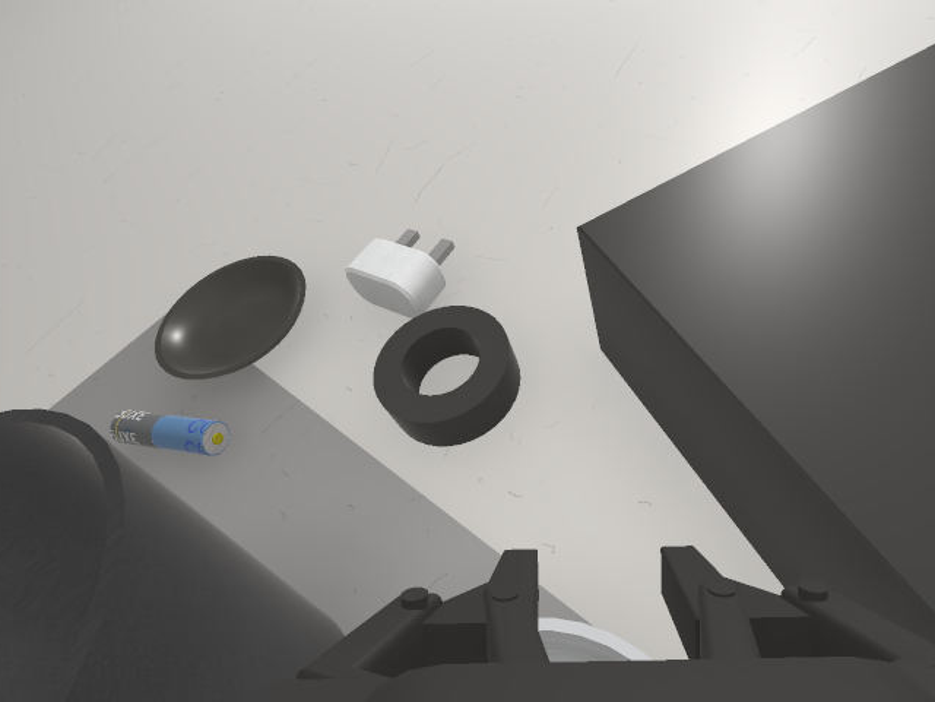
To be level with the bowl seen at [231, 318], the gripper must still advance 166mm.
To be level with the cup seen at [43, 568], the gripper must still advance 21mm.
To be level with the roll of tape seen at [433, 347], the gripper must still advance 121mm.
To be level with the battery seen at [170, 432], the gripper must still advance 112mm.
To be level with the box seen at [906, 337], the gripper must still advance 18mm.
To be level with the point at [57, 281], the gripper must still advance 226mm.
